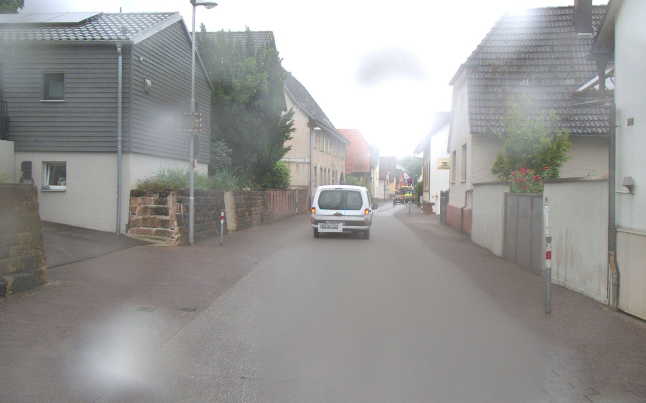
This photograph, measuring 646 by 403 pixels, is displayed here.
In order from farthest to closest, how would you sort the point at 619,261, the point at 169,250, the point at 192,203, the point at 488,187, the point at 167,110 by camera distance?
1. the point at 167,110
2. the point at 488,187
3. the point at 192,203
4. the point at 169,250
5. the point at 619,261

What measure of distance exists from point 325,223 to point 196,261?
470 centimetres

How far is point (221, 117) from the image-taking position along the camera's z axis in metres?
24.0

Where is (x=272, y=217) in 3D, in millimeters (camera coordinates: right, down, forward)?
(-2454, 751, 28353)

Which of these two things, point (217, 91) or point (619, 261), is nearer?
point (619, 261)

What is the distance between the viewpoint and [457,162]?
2590 centimetres

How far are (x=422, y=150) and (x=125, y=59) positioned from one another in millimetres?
35515

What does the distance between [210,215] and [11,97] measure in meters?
6.27

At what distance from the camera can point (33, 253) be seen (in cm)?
850

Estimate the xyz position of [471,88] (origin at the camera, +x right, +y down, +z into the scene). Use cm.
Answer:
(529, -385, 2054)

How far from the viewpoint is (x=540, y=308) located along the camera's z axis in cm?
767

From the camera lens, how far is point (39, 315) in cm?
682

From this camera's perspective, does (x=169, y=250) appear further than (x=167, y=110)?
No

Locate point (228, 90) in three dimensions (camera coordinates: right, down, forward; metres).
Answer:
(-3.93, -4.44, 24.08)

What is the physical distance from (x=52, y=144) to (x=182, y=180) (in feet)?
11.7

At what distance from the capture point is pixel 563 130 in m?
16.5

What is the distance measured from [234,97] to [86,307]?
1736cm

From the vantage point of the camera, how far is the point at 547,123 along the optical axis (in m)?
17.9

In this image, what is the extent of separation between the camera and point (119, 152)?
51.0ft

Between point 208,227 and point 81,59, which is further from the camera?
point 208,227

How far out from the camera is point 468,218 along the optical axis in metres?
19.6

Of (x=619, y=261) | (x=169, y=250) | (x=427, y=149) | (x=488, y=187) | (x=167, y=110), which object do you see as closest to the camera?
(x=619, y=261)

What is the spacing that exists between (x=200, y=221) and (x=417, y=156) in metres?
36.0
